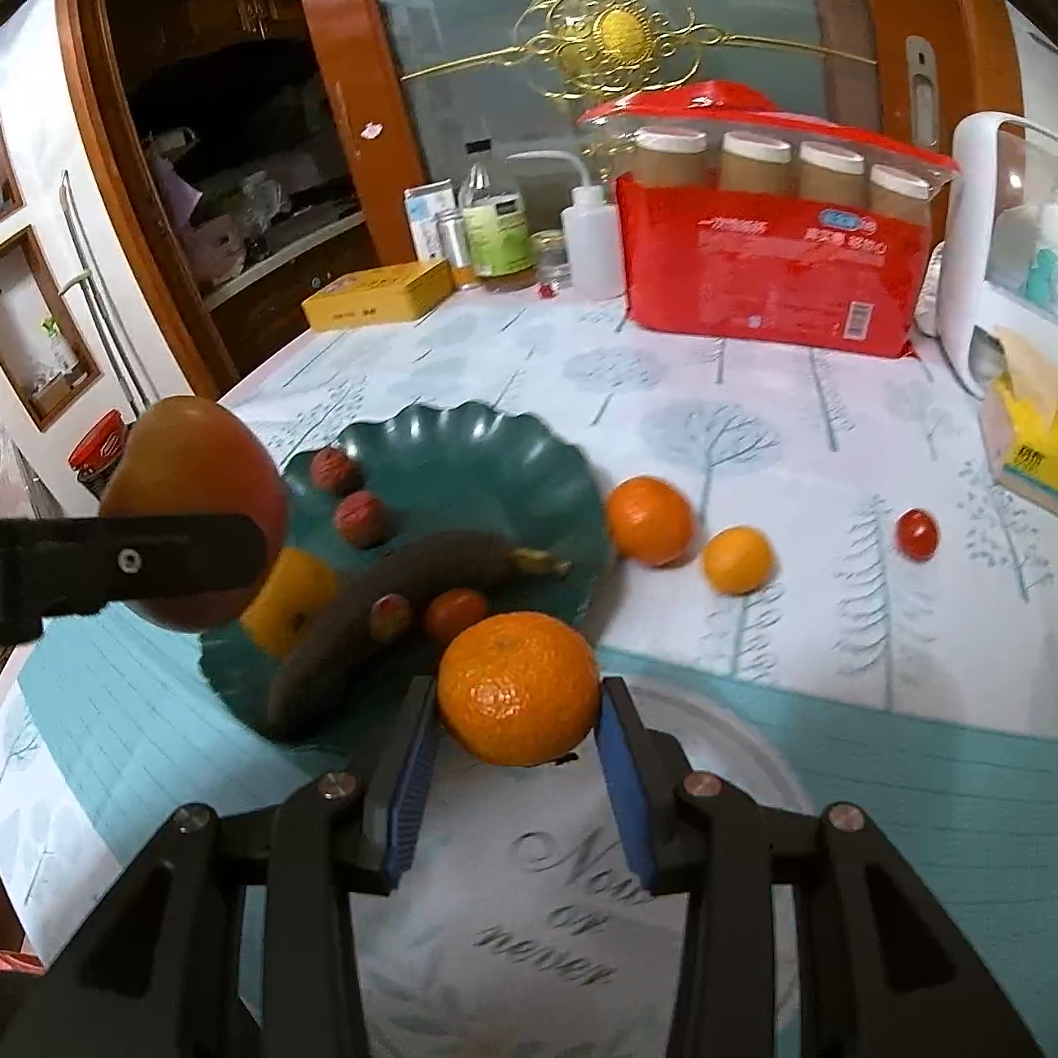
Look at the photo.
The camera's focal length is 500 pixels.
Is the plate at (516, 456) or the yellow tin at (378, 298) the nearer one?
the plate
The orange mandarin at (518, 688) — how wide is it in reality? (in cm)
roughly 3.8 centimetres
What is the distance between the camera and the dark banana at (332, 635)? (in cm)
roughly 20.7 centimetres
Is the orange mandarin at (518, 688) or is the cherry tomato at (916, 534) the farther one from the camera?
the cherry tomato
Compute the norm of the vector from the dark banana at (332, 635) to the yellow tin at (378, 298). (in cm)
roughly 47.6 centimetres
